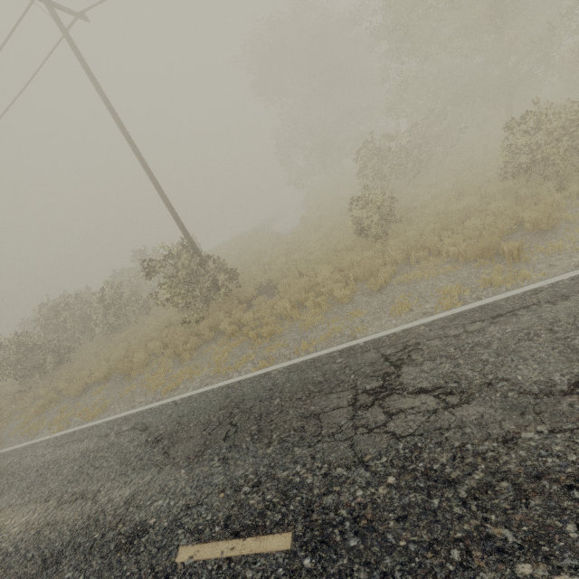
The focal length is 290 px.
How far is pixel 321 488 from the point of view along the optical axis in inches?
156

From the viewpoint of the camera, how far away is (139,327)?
626 inches

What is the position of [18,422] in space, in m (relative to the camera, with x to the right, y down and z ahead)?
(-11.49, 5.62, 12.27)

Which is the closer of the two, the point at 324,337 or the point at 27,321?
the point at 324,337

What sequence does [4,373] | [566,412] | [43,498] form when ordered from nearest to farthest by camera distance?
[566,412] → [43,498] → [4,373]

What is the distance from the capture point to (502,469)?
3.24 m

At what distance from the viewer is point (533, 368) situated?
13.4 feet

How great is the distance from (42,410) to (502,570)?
15587 millimetres

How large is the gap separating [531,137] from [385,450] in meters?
10.3

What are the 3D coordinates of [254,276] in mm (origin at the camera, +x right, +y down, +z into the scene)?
(-1855, -699, 15422)

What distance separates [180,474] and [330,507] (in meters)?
3.07

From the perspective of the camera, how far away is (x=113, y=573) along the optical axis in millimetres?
4238

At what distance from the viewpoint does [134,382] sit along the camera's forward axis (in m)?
10.5

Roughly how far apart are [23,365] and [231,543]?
1761 cm

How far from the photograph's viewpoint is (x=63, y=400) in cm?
1209

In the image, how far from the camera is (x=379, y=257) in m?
10.4

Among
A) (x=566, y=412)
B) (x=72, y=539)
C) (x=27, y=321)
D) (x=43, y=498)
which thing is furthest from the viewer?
(x=27, y=321)

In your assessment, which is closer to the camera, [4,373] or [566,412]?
[566,412]

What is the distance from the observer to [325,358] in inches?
255

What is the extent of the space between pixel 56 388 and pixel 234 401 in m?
12.2

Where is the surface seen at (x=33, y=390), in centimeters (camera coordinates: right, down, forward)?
(-1301, 514, 1474)

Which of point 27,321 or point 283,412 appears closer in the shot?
point 283,412

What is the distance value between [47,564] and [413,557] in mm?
6030
